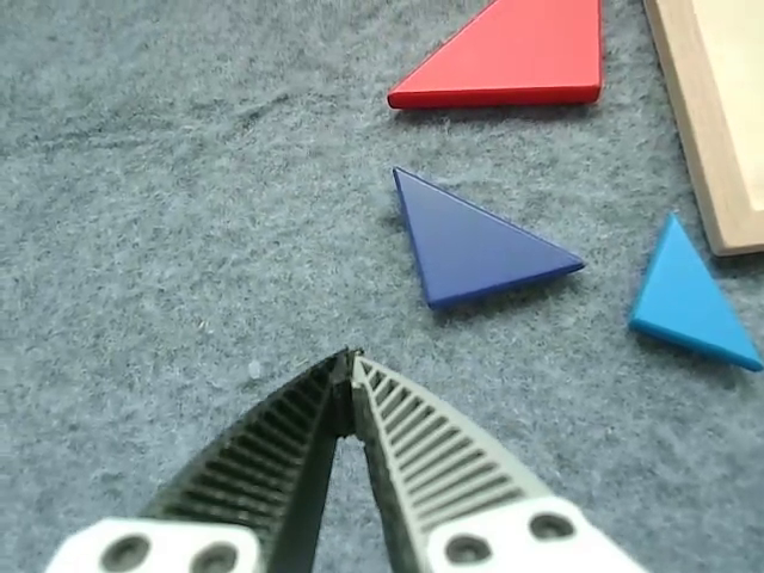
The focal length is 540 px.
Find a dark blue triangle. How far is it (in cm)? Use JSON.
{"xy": [470, 253], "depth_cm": 16.0}
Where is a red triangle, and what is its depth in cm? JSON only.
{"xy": [527, 53], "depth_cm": 17.5}
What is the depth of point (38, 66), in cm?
23.1
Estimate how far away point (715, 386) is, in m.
0.15
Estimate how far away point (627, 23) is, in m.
0.18
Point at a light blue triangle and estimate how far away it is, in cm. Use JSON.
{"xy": [683, 309], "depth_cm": 14.6}
